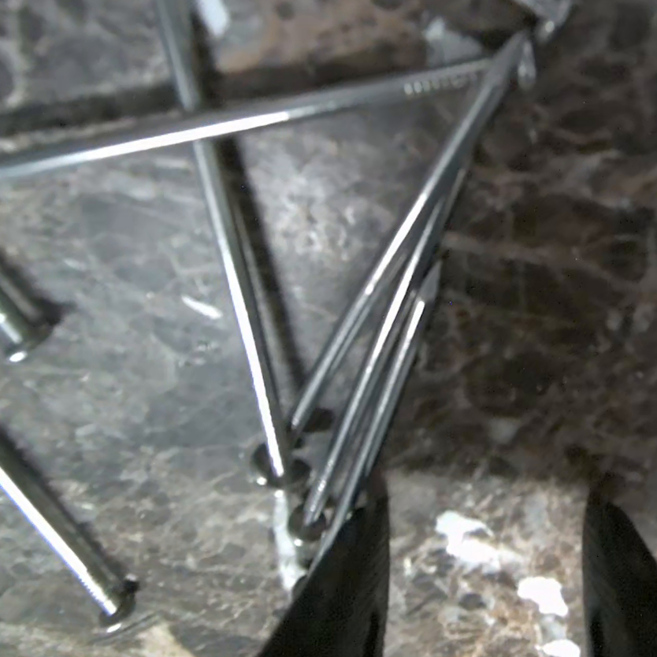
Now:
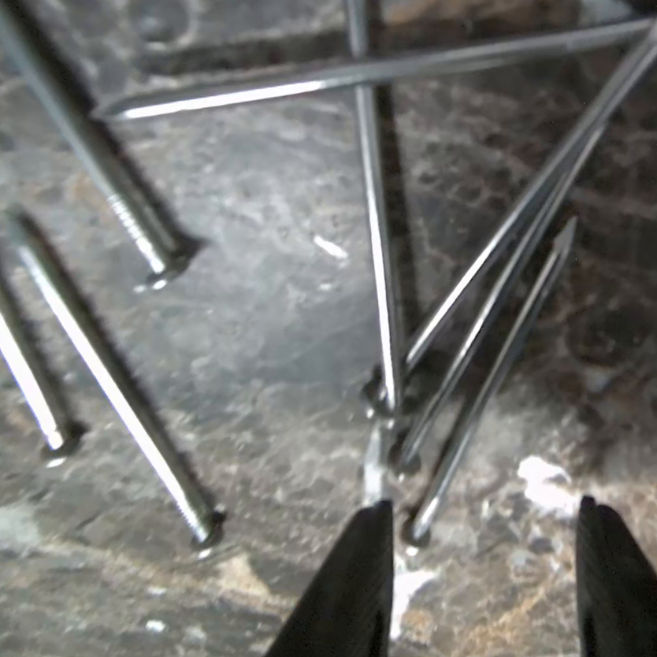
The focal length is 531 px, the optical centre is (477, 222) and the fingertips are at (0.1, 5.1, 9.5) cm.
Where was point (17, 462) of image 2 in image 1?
out of view
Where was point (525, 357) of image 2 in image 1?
[425, 411]
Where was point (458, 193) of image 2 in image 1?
[326, 245]
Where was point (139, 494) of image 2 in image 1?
[44, 567]
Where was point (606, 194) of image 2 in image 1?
[484, 239]
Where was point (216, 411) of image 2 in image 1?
[110, 480]
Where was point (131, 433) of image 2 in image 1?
[19, 507]
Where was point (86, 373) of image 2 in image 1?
out of view
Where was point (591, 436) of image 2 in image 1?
[507, 488]
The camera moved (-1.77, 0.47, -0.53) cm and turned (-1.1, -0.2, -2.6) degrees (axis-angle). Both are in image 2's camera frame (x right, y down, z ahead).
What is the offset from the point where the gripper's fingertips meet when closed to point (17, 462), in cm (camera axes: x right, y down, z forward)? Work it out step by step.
In image 1: out of view, so can't triangulate
Depth ≈ 11.2 cm
Right of the camera ≈ -9.8 cm
Down from the camera ≈ 4.7 cm
Offset = (right, down, depth) - fingertips = (-9.8, 4.7, 11.2) - (0.1, 5.1, 9.5) = (-9.9, -0.4, 1.7) cm
If I closed now, would that point be between the fingertips? no
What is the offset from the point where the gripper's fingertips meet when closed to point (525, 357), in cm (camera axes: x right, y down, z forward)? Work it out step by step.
In image 1: (425, 411)
Lens distortion: small
Corrected for the turn = (425, 411) rotated by (1.1, 0.2, 2.6) degrees = (419, 397)
Shift in x = 419 - 525 = -106 px
Pixels from centre = 419 - 477 = -58 px
Depth = (focal length · move right - pixels from centre · move ahead) / shift = (531 · (-1.77) - (-58) · (-0.53)) / (-106) = (-939.87 - 30.74) / (-106) = -970.61 / (-106) = 9.2 cm
Right of the camera = (x - centre x) · depth / focal length = (525 - 477) · 9.2 / 531 = 0.8 cm
Down from the camera = (y - centre y) · depth / focal length = (357 - 222) · 9.2 / 531 = 2.3 cm
Offset = (right, down, depth) - fingertips = (0.8, 2.3, 9.2) - (0.1, 5.1, 9.5) = (0.7, -2.8, -0.3) cm
If I closed now, would that point be between the fingertips? no
